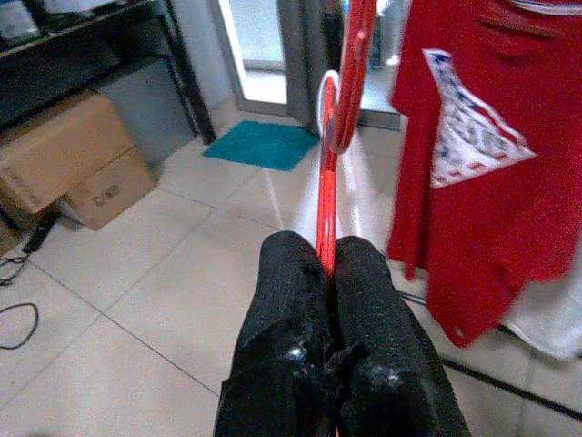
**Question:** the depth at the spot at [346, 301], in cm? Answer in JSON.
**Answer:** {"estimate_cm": 7.0}

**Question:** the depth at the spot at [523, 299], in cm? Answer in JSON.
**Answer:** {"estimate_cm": 56.2}

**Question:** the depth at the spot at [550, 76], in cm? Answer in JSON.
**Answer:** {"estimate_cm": 36.6}

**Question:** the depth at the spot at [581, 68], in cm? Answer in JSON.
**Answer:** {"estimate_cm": 33.7}

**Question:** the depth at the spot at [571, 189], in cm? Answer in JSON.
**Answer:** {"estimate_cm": 37.0}

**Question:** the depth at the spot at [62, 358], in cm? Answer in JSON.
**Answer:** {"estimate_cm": 104.2}

